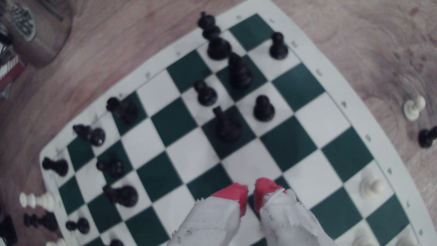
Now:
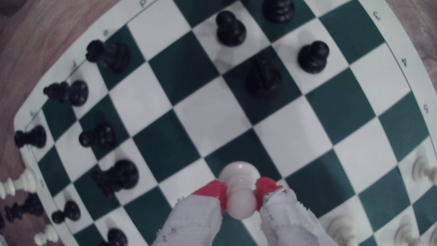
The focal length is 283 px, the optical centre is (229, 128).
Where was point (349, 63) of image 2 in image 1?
[294, 112]
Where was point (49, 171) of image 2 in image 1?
[67, 195]
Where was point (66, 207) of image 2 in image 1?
[79, 222]
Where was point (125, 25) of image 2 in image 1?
[135, 91]
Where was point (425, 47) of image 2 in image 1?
[367, 88]
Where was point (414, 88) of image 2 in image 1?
[354, 123]
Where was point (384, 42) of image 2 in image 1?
[325, 91]
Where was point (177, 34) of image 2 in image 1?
[170, 99]
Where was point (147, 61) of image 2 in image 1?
[150, 117]
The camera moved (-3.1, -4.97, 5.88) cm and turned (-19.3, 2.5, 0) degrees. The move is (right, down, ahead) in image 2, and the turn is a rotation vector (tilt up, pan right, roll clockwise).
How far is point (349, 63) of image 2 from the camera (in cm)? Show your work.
In image 1: (294, 112)
Lens distortion: too large to triangulate
Depth ~ 15.8 cm
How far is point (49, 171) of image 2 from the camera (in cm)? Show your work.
In image 1: (67, 195)
Lens distortion: too large to triangulate
Depth ~ 19.3 cm
